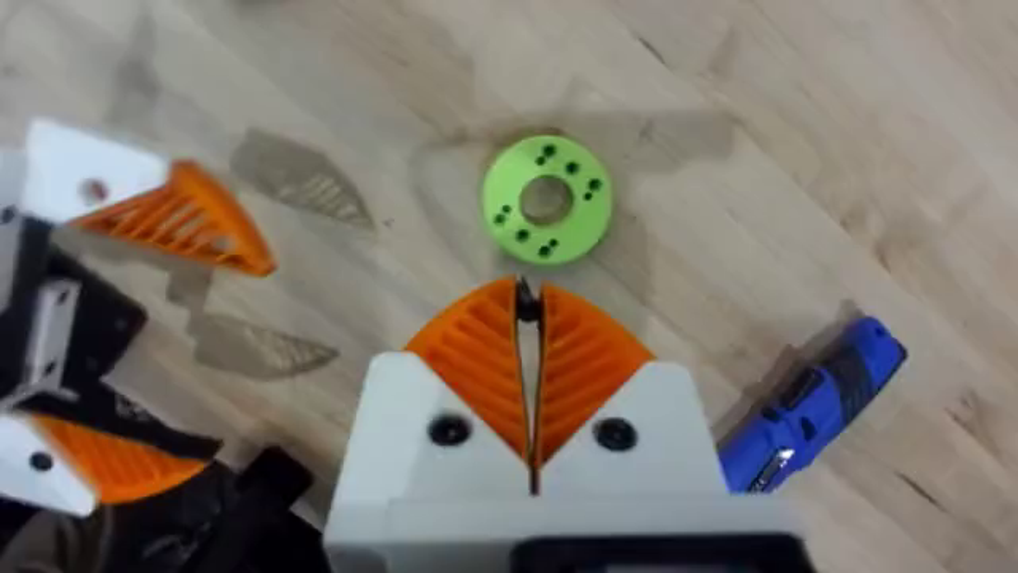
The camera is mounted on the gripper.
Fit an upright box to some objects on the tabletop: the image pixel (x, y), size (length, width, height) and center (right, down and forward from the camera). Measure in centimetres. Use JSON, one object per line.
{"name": "green round disc", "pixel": [587, 217], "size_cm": [8.6, 8.3, 2.1], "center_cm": [2.6, -6.0, 40.1]}
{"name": "blue electric screwdriver", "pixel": [784, 436], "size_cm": [15.3, 4.7, 4.2], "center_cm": [21.7, 8.8, 42.9]}

